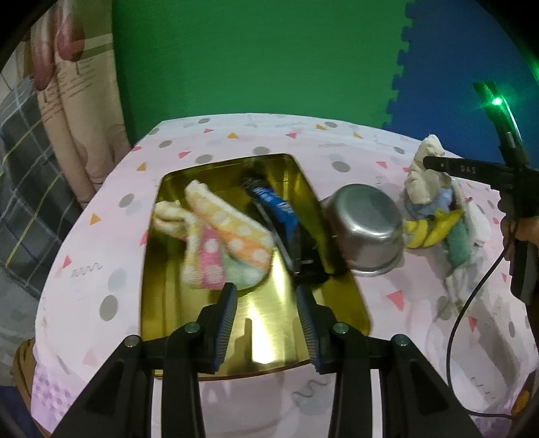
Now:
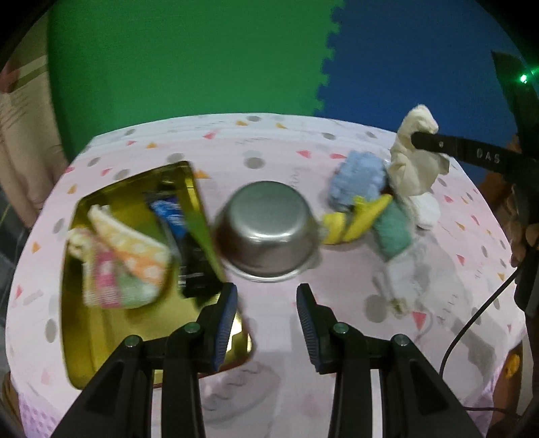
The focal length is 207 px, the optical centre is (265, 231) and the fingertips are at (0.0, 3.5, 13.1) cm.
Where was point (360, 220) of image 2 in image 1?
[439, 229]
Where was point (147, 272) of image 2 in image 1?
[254, 254]
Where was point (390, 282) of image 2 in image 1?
[456, 287]
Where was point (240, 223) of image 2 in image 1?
[348, 219]
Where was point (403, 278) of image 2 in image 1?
[467, 283]
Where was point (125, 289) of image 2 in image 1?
[229, 270]
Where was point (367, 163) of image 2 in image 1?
[438, 180]
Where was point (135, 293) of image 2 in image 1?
[239, 275]
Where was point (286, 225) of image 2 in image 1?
[385, 225]
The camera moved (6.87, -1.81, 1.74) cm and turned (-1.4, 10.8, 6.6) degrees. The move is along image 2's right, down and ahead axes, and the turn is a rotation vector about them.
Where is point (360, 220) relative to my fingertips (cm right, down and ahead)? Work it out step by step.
Same point in image 1: (439, 229)
Lens distortion: too large to triangulate
Depth by eye ≈ 20.1 cm
Right of the camera ≈ 9.9 cm
Down from the camera ≈ -1.2 cm
From the fingertips = (right, down, depth) - fingertips = (9.9, -1.2, 20.1) - (0.0, 3.5, 13.1) = (9.9, -4.7, 7.0) cm
Between the fingers? no
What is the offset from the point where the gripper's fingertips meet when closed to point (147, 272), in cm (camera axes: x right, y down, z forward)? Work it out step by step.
Same point in image 1: (254, 254)
Lens distortion: too large to triangulate
Depth by eye ≈ 17.2 cm
Right of the camera ≈ -11.4 cm
Down from the camera ≈ 3.9 cm
From the fingertips = (right, down, depth) - fingertips = (-11.4, 3.9, 17.2) - (0.0, 3.5, 13.1) = (-11.4, 0.4, 4.1) cm
Between the fingers? no
